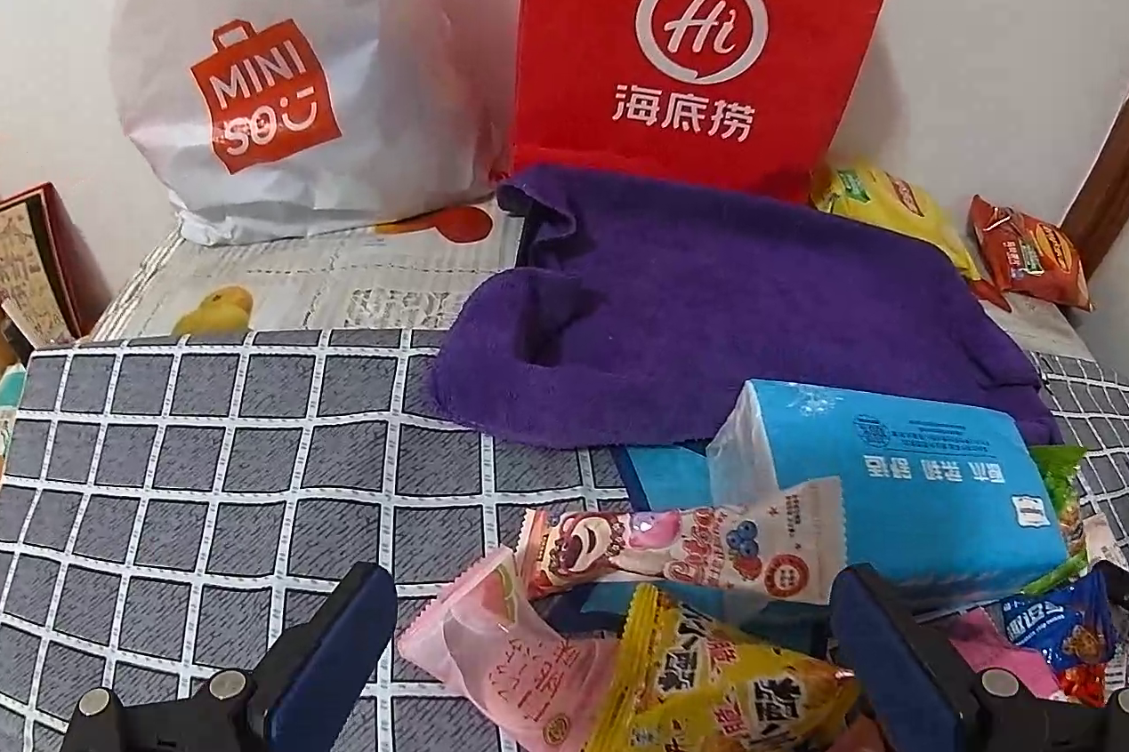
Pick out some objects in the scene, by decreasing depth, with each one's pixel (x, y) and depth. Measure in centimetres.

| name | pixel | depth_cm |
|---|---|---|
| red snack bag | [1024, 253] | 44.2 |
| yellow snack bag | [860, 191] | 39.7 |
| purple towel | [633, 310] | 30.6 |
| green snack bag | [1058, 466] | 21.5 |
| pink snack bag | [974, 635] | 18.5 |
| blue tissue pack | [948, 503] | 18.0 |
| pink bear snack package | [789, 544] | 15.2 |

